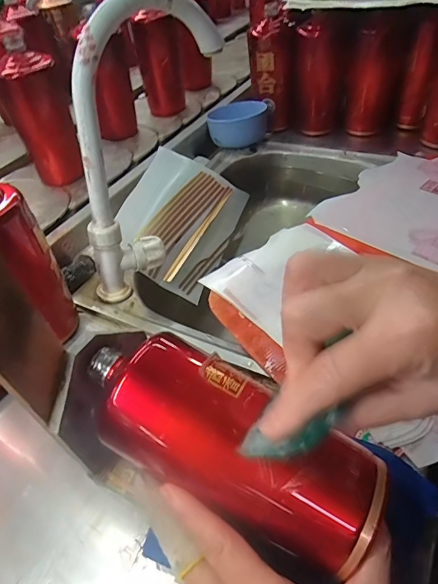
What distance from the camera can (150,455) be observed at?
239 millimetres

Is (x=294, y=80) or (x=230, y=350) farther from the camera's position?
(x=294, y=80)

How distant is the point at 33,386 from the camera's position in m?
0.245

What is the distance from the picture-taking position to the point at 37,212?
584 millimetres

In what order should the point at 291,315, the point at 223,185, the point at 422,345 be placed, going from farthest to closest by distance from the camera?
the point at 223,185 > the point at 291,315 > the point at 422,345

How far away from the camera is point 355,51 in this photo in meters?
0.602

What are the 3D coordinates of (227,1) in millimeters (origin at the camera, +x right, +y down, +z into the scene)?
(24, -852, 1149)

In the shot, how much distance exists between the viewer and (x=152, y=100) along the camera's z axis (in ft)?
2.486

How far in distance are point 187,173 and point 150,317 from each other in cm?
30.6

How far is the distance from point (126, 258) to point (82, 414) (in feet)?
0.707

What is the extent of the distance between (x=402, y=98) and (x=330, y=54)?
5.96 inches

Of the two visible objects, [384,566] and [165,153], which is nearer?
[384,566]

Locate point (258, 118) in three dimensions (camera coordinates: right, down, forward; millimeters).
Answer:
(69, -302, 684)

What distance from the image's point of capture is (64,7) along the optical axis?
0.713 metres

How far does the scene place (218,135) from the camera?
0.696 meters

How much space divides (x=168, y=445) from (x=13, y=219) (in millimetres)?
246

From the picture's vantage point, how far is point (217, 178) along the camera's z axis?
66.1 cm

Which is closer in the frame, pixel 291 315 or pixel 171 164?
pixel 291 315

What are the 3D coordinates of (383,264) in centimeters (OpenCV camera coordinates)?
(7.7, -1.3, 18.3)

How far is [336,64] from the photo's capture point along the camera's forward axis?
2.059ft

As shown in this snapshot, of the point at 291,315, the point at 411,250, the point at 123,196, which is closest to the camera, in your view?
the point at 291,315

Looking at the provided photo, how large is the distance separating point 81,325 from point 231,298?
7.17 inches

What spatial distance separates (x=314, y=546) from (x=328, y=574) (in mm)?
14
